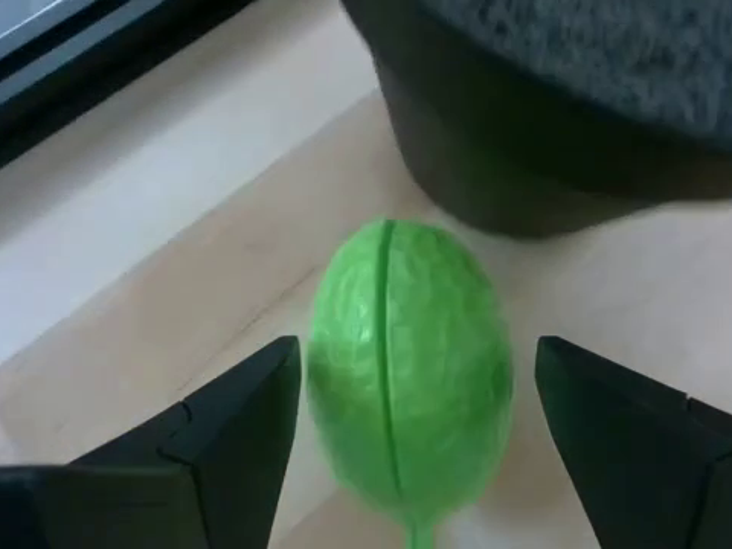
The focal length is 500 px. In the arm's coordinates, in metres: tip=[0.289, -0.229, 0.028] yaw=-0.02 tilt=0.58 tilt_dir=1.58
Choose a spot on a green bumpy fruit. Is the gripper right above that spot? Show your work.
Green bumpy fruit: pixel (409, 375)
Going straight down, the gripper lands at: (433, 357)
Gap right in the image ≈ -0.006 m
Gap up in the image ≈ -0.004 m
Image right, in the arm's axes = (cos(yaw), sin(yaw)) = (cos(-0.02), sin(-0.02)) = (1.000, -0.020)
Image up, in the arm's axes = (-sin(yaw), cos(yaw)) = (0.020, 1.000)
Move = gap right × image right + gap up × image up = -0.006 × (1.000, -0.020) + (-0.004) × (0.020, 1.000) = (-0.006, -0.004) m
Goal = tip + move = (0.289, -0.229) + (-0.006, -0.004) = (0.283, -0.233) m
Distance to move = √((-0.006)² + (-0.004)²) = 0.007 m
Lined up (within 0.02 m)? 0.007 < 0.02, so yes
